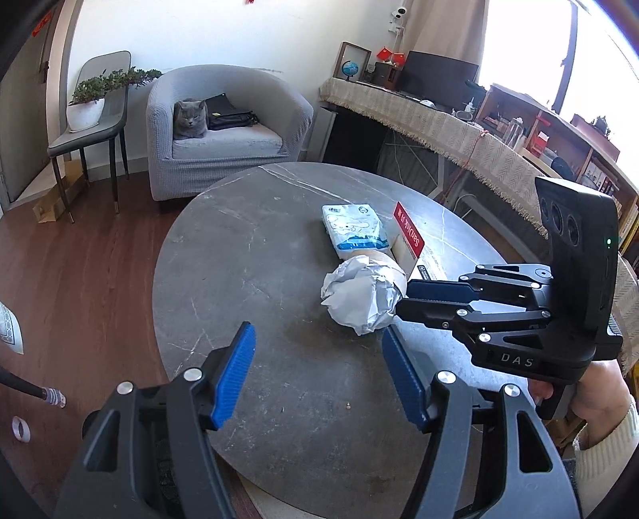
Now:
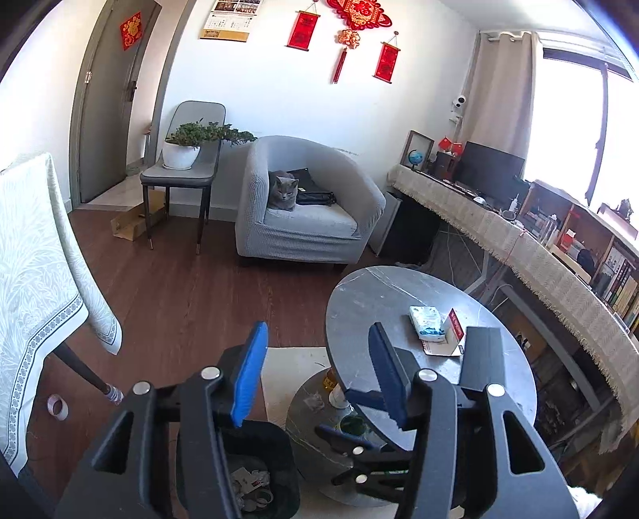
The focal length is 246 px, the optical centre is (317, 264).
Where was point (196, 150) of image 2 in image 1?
[99, 103]
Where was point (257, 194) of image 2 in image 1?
[159, 127]
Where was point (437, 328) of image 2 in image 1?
[373, 237]
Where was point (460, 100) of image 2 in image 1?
[400, 11]
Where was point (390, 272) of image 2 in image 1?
[299, 169]
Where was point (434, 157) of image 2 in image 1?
[372, 68]
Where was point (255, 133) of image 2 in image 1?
[164, 70]
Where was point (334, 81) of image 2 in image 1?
[250, 2]
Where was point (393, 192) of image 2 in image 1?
[327, 107]
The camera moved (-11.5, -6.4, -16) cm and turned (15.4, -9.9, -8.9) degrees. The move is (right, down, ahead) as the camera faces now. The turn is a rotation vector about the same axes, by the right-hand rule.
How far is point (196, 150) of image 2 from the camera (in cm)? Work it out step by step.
In image 1: (99, 103)
Lens distortion: too large to triangulate
Depth ≈ 109.8 cm
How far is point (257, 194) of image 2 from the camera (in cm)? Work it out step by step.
In image 1: (159, 127)
Lens distortion: too large to triangulate
Depth ≈ 100.1 cm
